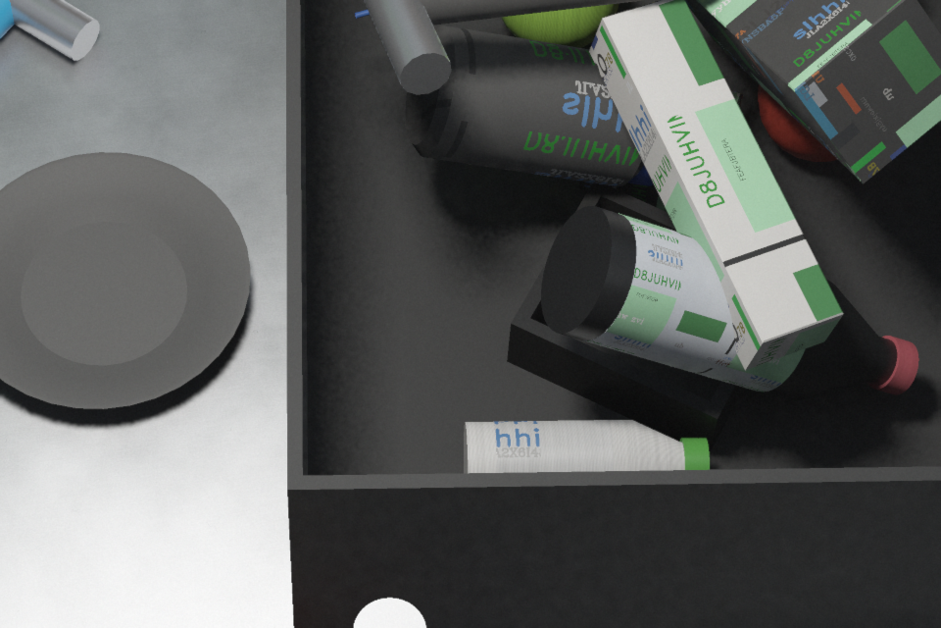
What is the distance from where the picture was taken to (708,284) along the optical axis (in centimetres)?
141.2

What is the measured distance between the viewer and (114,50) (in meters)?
1.633

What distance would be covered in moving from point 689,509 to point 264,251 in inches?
14.93

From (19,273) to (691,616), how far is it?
0.432m

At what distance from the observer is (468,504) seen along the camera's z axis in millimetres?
1274

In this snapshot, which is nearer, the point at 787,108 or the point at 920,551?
the point at 920,551

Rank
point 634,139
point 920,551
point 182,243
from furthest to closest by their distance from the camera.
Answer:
point 182,243 → point 634,139 → point 920,551

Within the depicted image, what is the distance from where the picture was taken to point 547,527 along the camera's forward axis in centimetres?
129.8

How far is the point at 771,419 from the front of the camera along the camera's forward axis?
1.526 meters

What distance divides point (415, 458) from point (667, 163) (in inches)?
8.55

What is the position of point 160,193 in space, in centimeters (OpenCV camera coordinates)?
(-17.6, -6.8, 157.0)

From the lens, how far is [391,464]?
1.503 metres

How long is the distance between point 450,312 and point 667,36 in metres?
0.209

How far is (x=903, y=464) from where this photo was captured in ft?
4.971

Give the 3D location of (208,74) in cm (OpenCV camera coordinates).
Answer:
(-15.4, -14.1, 162.8)

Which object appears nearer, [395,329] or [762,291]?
[762,291]

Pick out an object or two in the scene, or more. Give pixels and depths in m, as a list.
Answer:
- box (715,178): 1.423 m
- jar (523,112): 1.481 m

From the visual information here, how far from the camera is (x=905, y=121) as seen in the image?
55.29 inches
